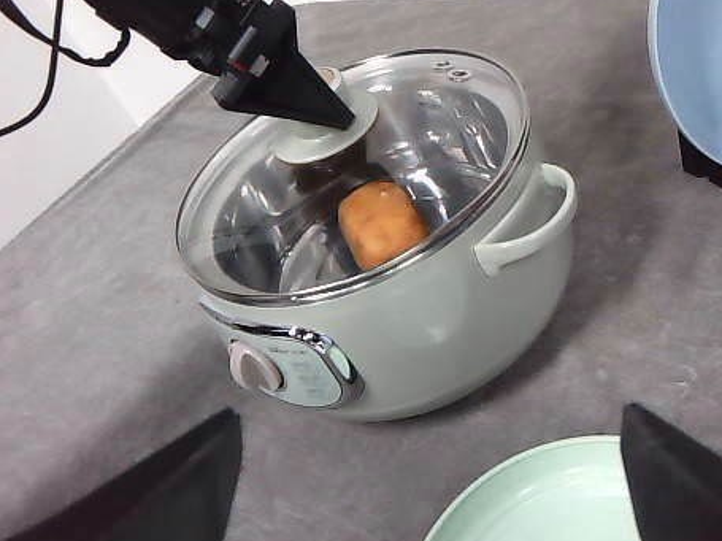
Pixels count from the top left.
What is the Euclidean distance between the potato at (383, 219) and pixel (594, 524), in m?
Approximately 0.222 metres

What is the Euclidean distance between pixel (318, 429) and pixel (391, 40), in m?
Approximately 0.553 metres

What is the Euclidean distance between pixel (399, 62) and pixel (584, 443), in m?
Approximately 0.294 metres

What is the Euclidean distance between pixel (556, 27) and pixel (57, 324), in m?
Approximately 0.586 metres

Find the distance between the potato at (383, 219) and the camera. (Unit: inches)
Approximately 18.5 inches

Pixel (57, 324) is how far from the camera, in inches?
Approximately 28.5 inches

